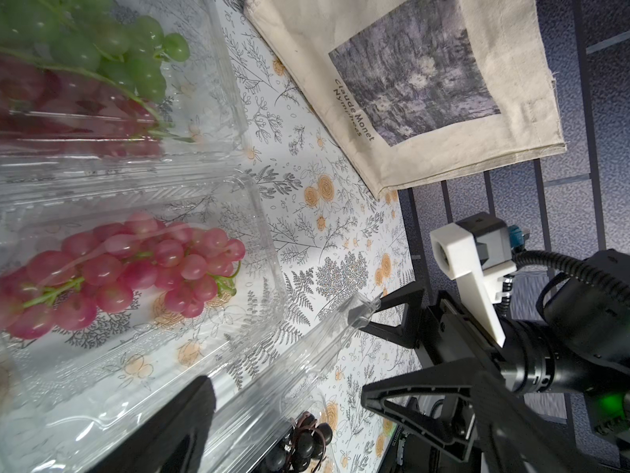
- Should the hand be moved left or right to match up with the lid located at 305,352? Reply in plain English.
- To reach the lid located at 305,352, the hand has to go left.
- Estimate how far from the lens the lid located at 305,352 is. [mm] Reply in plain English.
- The depth at the lid located at 305,352 is 327mm.
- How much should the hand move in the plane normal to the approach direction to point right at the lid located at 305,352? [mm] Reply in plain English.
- Aligning the claw with the lid located at 305,352 in the tool frame takes 42mm left and 181mm down.
